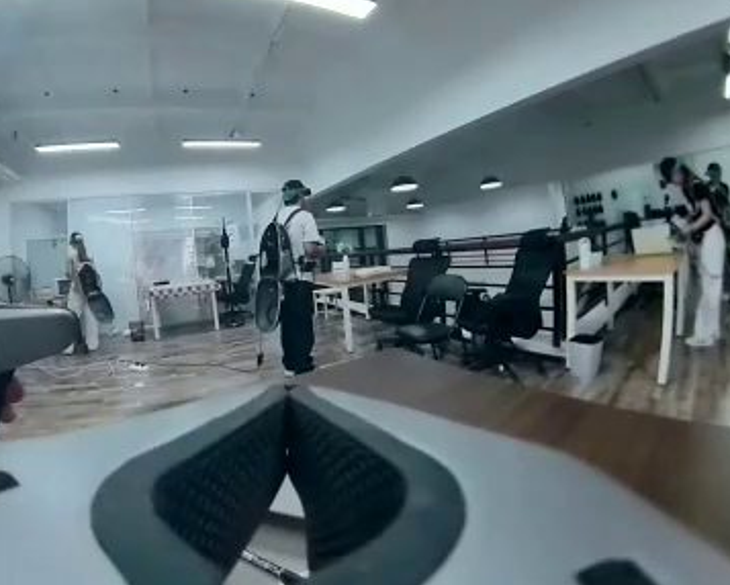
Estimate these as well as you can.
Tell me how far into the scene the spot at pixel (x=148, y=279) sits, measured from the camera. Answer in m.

4.1

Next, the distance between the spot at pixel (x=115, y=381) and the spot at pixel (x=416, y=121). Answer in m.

4.0

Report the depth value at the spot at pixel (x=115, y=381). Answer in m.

2.2

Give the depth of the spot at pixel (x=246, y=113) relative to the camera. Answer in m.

4.0

